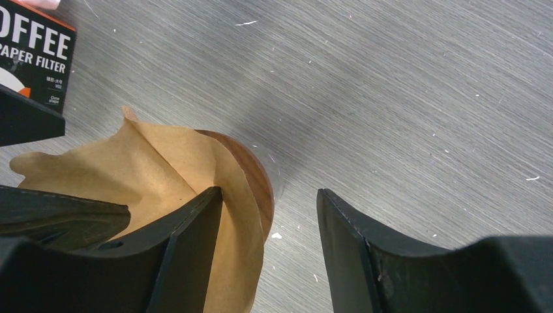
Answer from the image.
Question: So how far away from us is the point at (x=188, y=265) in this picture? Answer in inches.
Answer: Roughly 3.7 inches

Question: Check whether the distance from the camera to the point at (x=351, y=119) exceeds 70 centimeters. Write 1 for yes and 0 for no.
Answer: 0

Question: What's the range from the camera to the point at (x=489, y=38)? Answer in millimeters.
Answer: Roughly 283 millimeters

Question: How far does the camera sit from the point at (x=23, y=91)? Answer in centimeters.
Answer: Roughly 29.2 centimeters

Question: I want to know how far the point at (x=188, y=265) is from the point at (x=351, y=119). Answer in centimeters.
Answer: Roughly 25.2 centimeters

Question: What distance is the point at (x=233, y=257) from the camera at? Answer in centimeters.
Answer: Roughly 14.3 centimeters

